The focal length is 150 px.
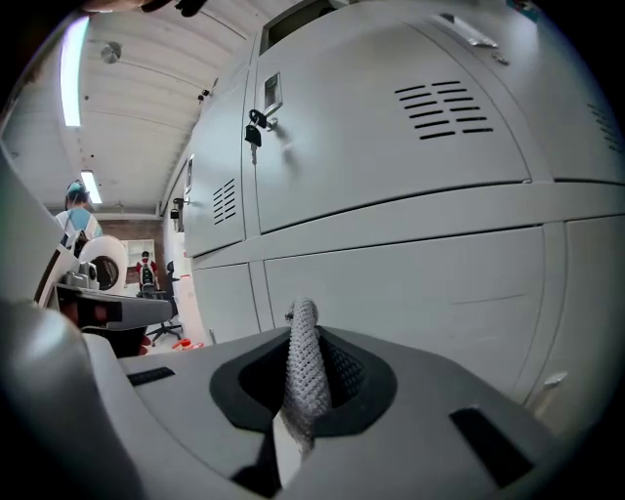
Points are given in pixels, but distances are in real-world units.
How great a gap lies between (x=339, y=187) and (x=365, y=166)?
0.027 m

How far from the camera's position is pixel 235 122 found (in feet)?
0.644

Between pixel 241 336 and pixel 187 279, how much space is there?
140.4 centimetres

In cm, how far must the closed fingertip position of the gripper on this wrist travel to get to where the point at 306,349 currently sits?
3.8

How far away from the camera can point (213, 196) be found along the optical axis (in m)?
0.227

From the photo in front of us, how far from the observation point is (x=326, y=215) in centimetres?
12.4

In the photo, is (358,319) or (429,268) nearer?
(429,268)

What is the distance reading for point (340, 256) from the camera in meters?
0.118

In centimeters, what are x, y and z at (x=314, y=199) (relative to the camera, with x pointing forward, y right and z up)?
(12.8, 0.2, 4.7)

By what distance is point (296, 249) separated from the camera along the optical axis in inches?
5.55

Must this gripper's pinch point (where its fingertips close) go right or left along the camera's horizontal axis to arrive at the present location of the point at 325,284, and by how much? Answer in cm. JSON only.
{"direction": "right", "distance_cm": 1.9}

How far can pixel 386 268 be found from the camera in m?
0.100

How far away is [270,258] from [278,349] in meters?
0.106

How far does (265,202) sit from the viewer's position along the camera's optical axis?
16.1cm

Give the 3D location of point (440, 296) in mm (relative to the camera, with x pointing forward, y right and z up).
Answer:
(80, 88, -30)

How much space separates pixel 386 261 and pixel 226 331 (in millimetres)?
301

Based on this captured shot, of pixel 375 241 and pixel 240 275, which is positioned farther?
pixel 240 275

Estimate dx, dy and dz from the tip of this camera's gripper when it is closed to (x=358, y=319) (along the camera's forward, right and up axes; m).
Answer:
(0.005, 0.045, -0.003)

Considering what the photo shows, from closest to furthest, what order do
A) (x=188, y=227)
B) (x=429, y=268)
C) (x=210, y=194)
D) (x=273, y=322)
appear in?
(x=429, y=268) → (x=273, y=322) → (x=210, y=194) → (x=188, y=227)

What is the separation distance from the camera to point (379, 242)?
10.2 cm

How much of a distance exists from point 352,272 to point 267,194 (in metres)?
0.126

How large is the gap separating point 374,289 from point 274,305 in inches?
4.39

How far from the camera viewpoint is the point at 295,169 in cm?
13.7

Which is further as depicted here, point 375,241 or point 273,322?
point 273,322

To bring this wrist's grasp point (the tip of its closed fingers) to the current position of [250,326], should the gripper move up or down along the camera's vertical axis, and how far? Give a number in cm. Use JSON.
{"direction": "down", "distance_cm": 5.6}

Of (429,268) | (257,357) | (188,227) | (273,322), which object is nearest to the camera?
(257,357)

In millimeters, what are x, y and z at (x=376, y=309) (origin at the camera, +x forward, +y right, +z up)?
(104, 49, -44)
